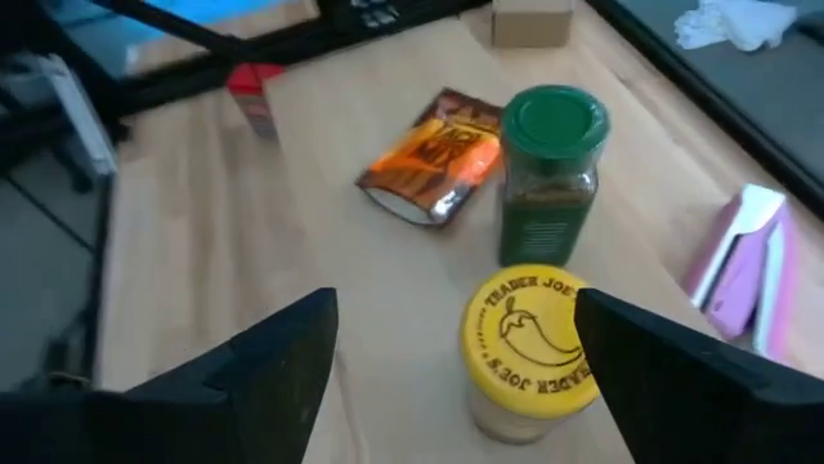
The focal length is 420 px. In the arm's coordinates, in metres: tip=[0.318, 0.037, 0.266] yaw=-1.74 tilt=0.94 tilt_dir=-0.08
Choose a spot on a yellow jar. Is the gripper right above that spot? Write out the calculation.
Yellow jar: pixel (533, 338)
Where the gripper would land: (462, 337)
Offset right in the picture ≈ 0.022 m
Offset up in the picture ≈ -0.001 m
Picture right, in the arm's axes = (cos(yaw), sin(yaw)) = (cos(-1.74), sin(-1.74)) = (-0.168, -0.986)
Picture up, in the arm's axes = (-sin(yaw), cos(yaw)) = (0.986, -0.168)
Move = offset right * picture right + offset up * picture up = 0.022 * (-0.168, -0.986) + (-0.001) * (0.986, -0.168) = (-0.005, -0.022) m
New position = tip + move = (0.318, 0.037) + (-0.005, -0.022) = (0.313, 0.015) m
Distance to move = sqrt((-0.005)^2 + (-0.022)^2) = 0.023 m
Lined up (within 0.02 m)? 0.023 >= 0.02, so no
